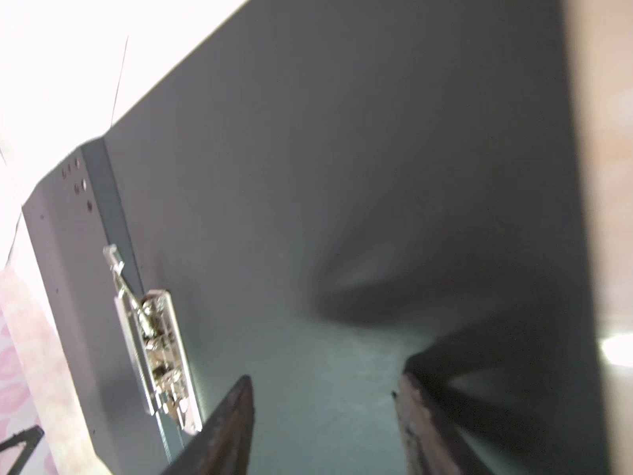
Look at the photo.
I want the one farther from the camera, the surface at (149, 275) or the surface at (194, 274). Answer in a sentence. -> The surface at (149, 275) is the farther one.
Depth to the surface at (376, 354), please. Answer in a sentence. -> That's 10.1 cm.
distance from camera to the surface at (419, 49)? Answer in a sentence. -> It's roughly 7.5 cm from the lens.
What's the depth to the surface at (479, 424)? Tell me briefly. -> About 8.4 cm from the camera.
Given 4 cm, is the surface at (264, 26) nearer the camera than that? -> no
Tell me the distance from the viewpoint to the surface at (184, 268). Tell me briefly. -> Estimated at 15.9 cm.
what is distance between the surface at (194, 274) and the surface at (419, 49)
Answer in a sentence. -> The distance is about 14.3 cm.
